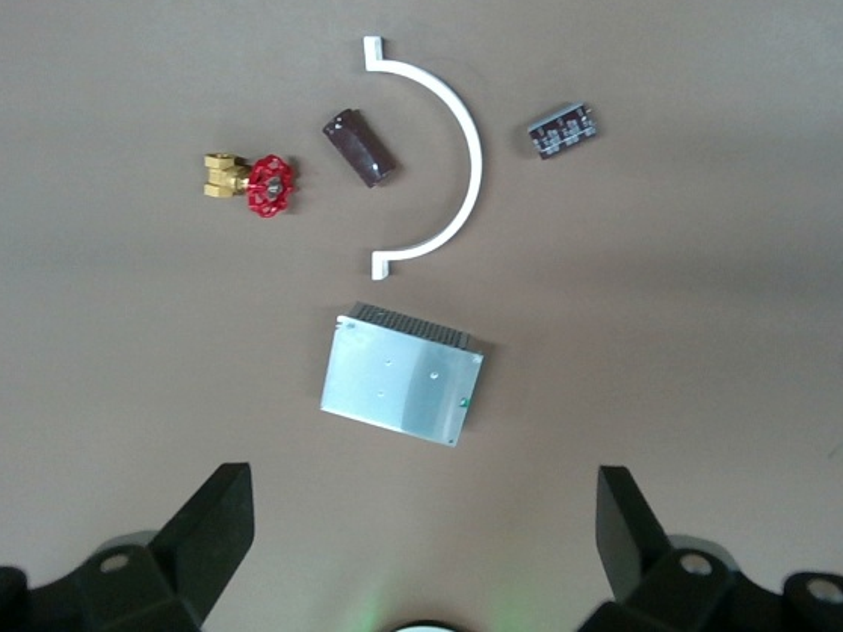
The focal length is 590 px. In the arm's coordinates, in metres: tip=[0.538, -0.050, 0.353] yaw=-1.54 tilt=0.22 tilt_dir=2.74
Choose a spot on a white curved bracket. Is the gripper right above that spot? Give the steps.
White curved bracket: pixel (370, 43)
Going straight down, the gripper lands at: (486, 231)
Error right in the picture ≈ -0.086 m
Error up in the picture ≈ 0.153 m
Picture right, in the arm's axes = (cos(yaw), sin(yaw)) = (cos(-1.54), sin(-1.54)) = (0.031, -1.000)
Picture up, in the arm's axes = (-sin(yaw), cos(yaw)) = (1.000, 0.031)
Move = error right × picture right + error up × picture up = -0.086 × (0.031, -1.000) + 0.153 × (1.000, 0.031) = (0.150, 0.091) m
Target = tip + move = (0.538, -0.050) + (0.150, 0.091) = (0.688, 0.041) m
Distance to move = √(0.150² + 0.091²) = 0.175 m
Lined up (within 0.02 m)? 0.175 ≥ 0.02, so no
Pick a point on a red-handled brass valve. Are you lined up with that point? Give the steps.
Red-handled brass valve: pixel (266, 182)
Going straight down, the gripper lands at: (486, 231)
Error right in the picture ≈ -0.177 m
Error up in the picture ≈ 0.048 m
Picture right, in the arm's axes = (cos(yaw), sin(yaw)) = (cos(-1.54), sin(-1.54)) = (0.031, -1.000)
Picture up, in the arm's axes = (-sin(yaw), cos(yaw)) = (1.000, 0.031)
Move = error right × picture right + error up × picture up = -0.177 × (0.031, -1.000) + 0.048 × (1.000, 0.031) = (0.043, 0.178) m
Target = tip + move = (0.538, -0.050) + (0.043, 0.178) = (0.581, 0.128) m
Distance to move = √(0.043² + 0.178²) = 0.183 m
Lined up (within 0.02 m)? 0.183 ≥ 0.02, so no
